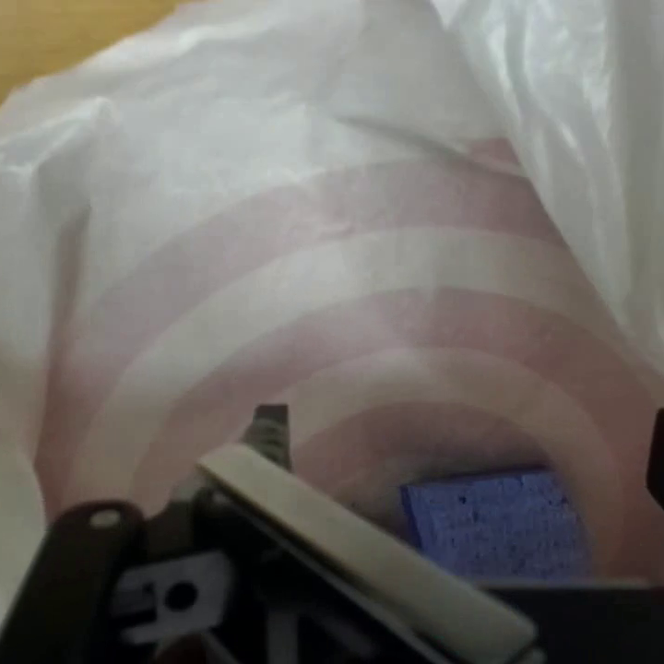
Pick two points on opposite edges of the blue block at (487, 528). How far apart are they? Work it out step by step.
Real size ≈ 6.0 cm
Edge pixels: (410, 534), (579, 521)
Apparent size = √((579 − 410)² + (534 − 521)²) = 169 px
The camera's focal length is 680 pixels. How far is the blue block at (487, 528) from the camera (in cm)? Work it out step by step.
Depth = focal length × real size / apparent size = 680 × 6.0 / 169 = 24.1 cm
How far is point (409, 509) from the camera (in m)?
0.247
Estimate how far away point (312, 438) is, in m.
0.244
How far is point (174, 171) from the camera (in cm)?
20.5
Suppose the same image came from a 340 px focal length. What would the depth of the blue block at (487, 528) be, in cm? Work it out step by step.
Depth = focal length × real size / apparent size = 340 × 6.0 / 169 = 12.1 cm
